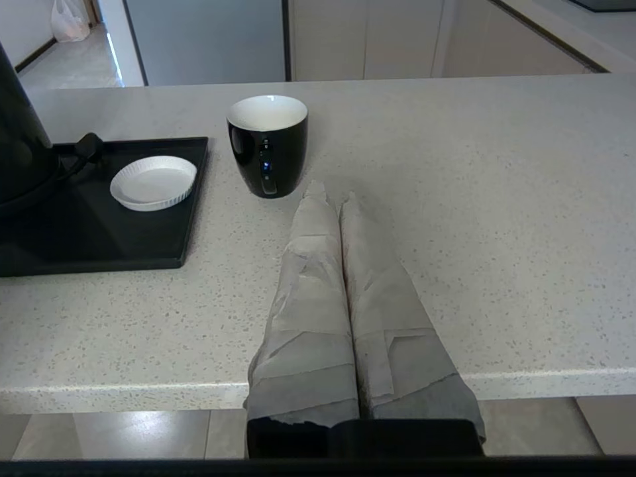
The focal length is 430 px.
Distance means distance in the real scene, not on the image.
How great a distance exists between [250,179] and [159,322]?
7.33 inches

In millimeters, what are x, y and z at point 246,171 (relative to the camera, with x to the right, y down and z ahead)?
(-80, -74, 469)

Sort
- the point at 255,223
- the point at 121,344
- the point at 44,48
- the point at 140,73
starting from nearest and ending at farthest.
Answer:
1. the point at 121,344
2. the point at 255,223
3. the point at 140,73
4. the point at 44,48

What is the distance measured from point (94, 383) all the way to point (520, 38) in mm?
1358

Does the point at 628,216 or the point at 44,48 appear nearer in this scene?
the point at 628,216

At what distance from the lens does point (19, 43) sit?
2858mm

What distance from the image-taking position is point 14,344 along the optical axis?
35.0 cm

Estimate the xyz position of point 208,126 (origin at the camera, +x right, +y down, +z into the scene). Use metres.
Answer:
(-0.159, -0.162, 0.609)

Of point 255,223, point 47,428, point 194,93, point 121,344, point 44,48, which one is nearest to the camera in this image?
point 121,344

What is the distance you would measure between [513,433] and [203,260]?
1.003 m

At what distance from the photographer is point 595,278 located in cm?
42.1

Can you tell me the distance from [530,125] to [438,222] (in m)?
0.283

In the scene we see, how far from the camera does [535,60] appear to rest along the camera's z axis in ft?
3.786

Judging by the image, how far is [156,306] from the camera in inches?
14.97

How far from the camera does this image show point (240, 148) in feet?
1.476

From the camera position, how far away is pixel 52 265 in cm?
40.2

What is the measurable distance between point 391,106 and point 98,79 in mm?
2911

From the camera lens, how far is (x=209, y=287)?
1.295 ft

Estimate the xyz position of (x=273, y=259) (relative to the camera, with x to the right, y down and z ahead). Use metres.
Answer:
(-0.044, 0.021, 0.419)

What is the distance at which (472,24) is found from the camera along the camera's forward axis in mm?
1532

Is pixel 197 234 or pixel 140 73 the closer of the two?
pixel 197 234

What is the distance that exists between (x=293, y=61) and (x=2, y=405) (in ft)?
5.609

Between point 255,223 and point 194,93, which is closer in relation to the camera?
point 255,223
